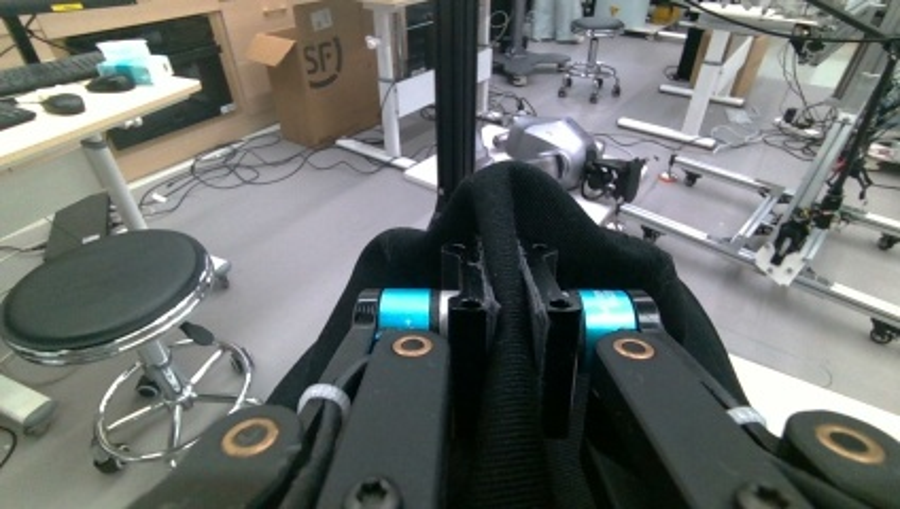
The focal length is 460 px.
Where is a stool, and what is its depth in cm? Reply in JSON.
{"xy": [98, 304], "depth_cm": 74.0}
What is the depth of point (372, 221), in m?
1.768
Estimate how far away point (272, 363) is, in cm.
122.9
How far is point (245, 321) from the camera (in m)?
1.349
